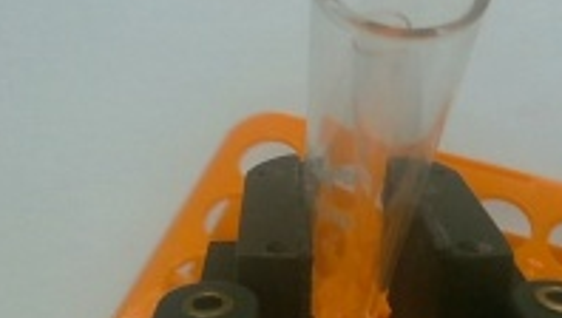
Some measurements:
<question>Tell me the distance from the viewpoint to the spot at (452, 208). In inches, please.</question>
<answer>3.4 inches</answer>
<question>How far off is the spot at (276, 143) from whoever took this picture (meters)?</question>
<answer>0.189 meters</answer>
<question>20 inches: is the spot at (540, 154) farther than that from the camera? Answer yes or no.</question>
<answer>No</answer>
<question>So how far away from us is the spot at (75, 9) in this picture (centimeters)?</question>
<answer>32.3 centimeters</answer>
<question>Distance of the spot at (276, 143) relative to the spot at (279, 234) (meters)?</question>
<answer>0.108 meters</answer>
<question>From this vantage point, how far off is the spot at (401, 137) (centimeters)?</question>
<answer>7.3 centimeters</answer>
